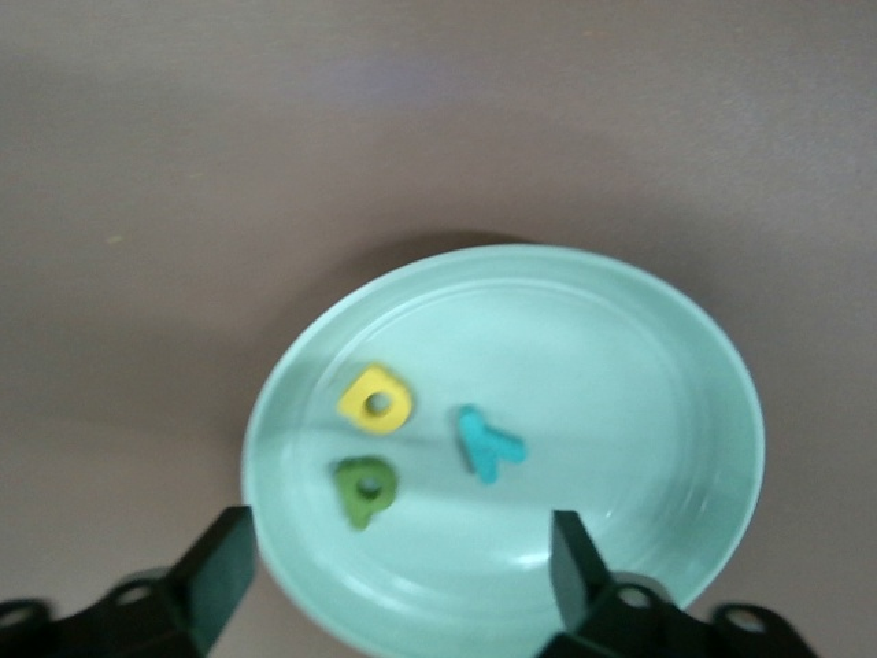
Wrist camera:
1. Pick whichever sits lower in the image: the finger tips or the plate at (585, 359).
the finger tips
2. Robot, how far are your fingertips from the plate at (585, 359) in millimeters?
92 mm
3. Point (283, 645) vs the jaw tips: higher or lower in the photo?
lower
